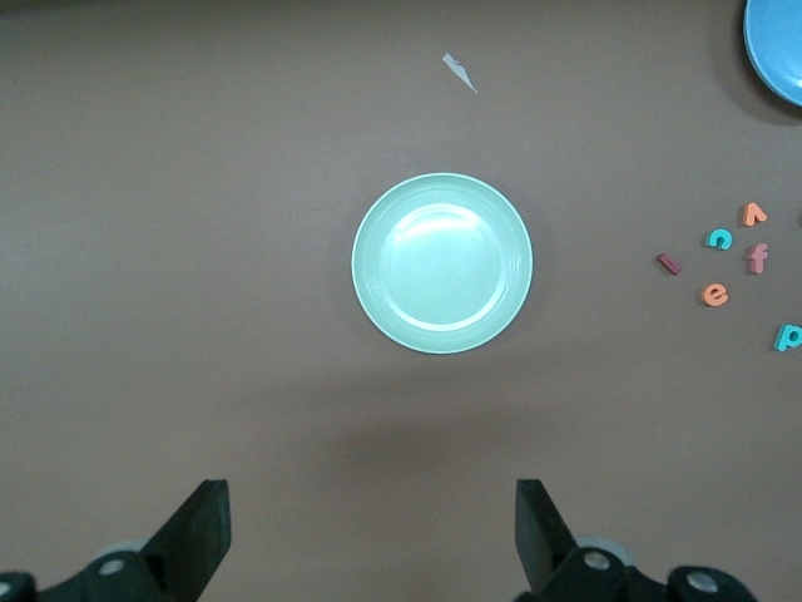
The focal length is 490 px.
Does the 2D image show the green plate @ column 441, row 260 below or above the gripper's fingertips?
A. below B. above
B
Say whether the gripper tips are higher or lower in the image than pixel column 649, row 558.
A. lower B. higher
B
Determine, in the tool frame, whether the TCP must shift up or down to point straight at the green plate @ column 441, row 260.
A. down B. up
B
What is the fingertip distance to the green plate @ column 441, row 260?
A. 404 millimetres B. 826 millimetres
A
